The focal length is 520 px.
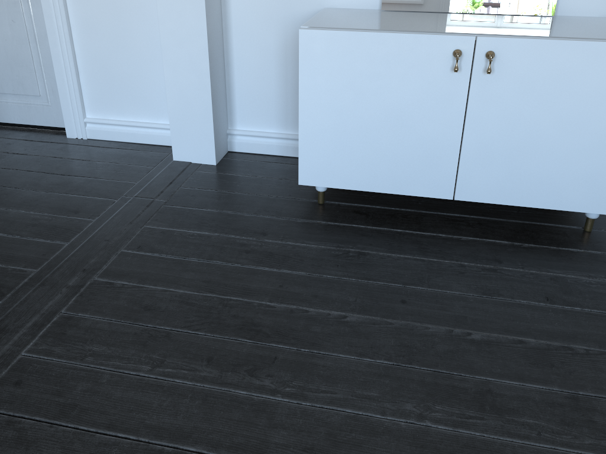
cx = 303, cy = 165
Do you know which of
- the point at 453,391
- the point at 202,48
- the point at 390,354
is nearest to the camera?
the point at 453,391

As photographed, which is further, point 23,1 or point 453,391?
point 23,1

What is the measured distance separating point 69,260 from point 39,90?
1.47 m

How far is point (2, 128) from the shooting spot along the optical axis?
2995 millimetres

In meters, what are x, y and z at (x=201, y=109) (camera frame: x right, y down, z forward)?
(-0.47, -0.26, 2.44)

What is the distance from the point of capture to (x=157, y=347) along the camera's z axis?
4.69 feet

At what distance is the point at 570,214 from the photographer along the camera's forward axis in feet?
6.94

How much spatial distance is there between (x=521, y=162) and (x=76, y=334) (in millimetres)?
1549

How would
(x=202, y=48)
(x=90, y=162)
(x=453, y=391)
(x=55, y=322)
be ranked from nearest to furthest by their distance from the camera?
(x=453, y=391) → (x=55, y=322) → (x=202, y=48) → (x=90, y=162)

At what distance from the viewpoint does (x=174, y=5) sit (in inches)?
89.1

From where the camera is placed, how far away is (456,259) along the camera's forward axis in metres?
1.82

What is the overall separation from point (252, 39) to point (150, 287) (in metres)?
1.29

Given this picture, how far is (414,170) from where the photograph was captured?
6.42 feet

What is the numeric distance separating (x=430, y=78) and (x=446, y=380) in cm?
98

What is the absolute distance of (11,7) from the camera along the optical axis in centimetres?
271

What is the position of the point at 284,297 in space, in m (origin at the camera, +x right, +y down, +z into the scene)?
(-0.06, 0.41, 1.63)

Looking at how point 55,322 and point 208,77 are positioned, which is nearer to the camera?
point 55,322

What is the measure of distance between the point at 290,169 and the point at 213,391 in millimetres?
1331

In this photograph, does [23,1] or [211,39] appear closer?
[211,39]

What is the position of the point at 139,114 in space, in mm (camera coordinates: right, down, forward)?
(-859, -267, 2745)

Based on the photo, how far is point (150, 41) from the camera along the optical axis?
257 centimetres

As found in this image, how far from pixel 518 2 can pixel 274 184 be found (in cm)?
128

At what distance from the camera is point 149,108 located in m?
2.72
